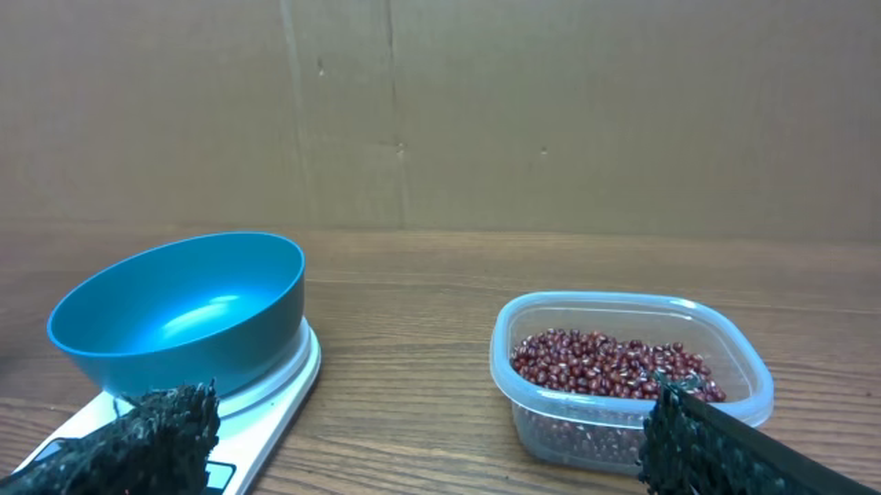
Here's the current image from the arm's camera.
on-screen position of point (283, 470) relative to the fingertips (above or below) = below
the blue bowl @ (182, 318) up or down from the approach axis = down
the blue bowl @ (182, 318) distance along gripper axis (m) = 0.249
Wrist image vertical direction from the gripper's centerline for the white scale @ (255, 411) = down
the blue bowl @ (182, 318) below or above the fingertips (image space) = above
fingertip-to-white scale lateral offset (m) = left by 0.130
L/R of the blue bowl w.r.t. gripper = left
